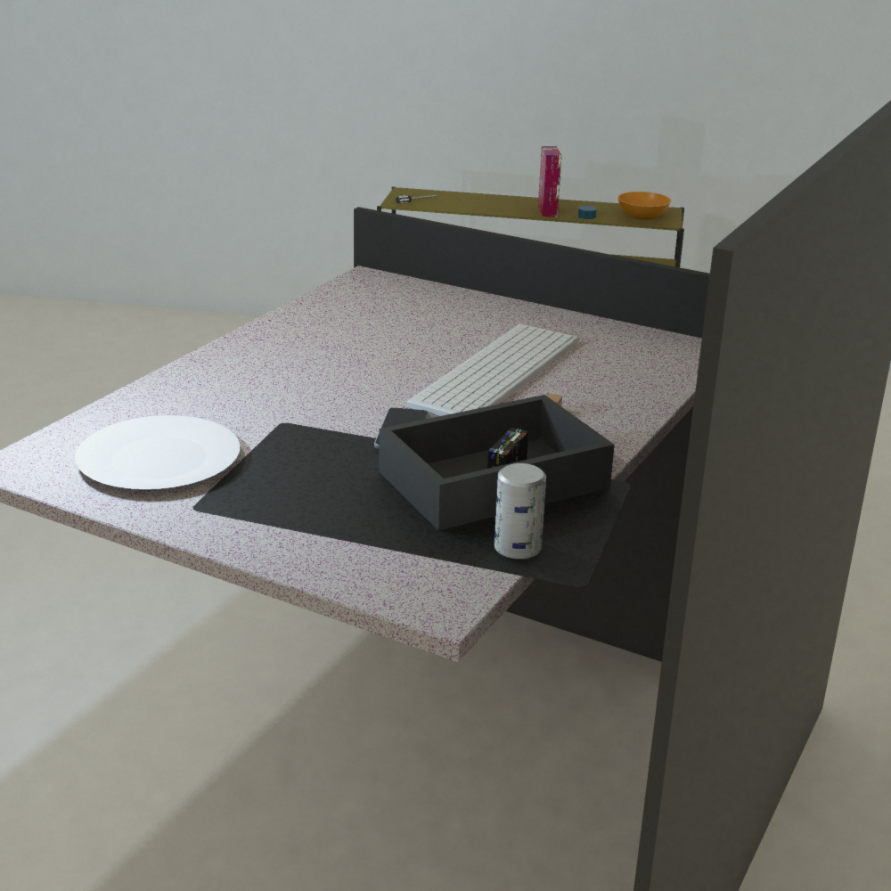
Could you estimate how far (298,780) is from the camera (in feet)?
8.328

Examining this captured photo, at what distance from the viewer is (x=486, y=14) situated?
4.151 metres

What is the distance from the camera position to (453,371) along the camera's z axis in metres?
2.341

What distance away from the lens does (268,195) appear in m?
4.544

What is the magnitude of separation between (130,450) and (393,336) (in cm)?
65.5

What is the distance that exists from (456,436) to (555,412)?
16.4 cm

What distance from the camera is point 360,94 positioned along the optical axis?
4.333 meters

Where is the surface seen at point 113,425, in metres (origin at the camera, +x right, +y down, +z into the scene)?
(-0.541, -0.033, 2.111)

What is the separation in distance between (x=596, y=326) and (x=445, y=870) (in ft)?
3.562

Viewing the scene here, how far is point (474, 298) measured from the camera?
2.734 m

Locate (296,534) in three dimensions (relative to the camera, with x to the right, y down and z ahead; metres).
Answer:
(-0.213, 0.127, 1.853)

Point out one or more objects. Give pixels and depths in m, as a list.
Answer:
- plate [157, 452]: 2.058 m

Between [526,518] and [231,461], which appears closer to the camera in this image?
[526,518]

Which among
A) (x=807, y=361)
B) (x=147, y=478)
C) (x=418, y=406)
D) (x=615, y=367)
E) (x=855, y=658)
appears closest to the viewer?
(x=807, y=361)

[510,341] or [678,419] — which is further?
[510,341]

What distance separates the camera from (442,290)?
2.768 m

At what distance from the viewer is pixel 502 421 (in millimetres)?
2085

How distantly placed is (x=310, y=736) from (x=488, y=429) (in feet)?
3.016
